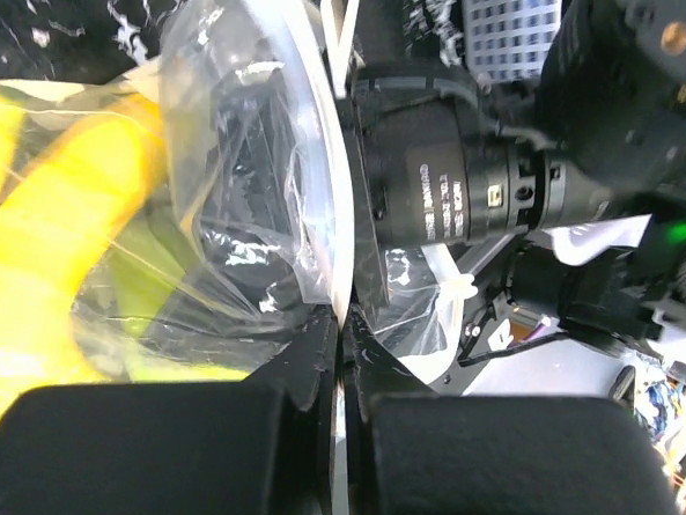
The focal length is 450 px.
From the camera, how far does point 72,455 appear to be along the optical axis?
0.03m

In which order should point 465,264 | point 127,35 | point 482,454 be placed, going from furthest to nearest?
point 465,264
point 127,35
point 482,454

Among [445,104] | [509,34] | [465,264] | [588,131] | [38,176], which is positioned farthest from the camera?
[465,264]

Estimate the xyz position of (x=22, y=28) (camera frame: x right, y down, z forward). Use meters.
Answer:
(-0.139, -0.099, 0.195)

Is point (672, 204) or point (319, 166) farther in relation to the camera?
point (672, 204)

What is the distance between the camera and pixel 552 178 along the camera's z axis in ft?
0.45

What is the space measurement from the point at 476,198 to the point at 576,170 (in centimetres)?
3.1

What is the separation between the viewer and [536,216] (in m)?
0.15

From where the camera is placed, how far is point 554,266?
0.41 metres

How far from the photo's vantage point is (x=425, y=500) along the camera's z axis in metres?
0.03

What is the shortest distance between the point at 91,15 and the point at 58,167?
0.07 meters

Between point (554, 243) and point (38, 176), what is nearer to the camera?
point (38, 176)

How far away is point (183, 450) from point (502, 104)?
5.54 inches

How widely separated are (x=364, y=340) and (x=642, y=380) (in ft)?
2.92

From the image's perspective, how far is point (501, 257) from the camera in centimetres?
43.8

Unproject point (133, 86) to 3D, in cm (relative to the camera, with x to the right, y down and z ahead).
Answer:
(-10.1, -8.3, 21.7)

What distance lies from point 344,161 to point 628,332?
316mm

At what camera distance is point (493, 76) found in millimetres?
323

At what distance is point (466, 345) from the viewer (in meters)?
0.44

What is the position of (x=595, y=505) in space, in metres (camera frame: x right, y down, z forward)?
(0.017, 0.017, 0.030)

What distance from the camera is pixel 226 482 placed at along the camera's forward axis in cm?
3.3

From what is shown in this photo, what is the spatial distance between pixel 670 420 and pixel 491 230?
3740 mm

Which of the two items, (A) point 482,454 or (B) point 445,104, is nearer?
(A) point 482,454
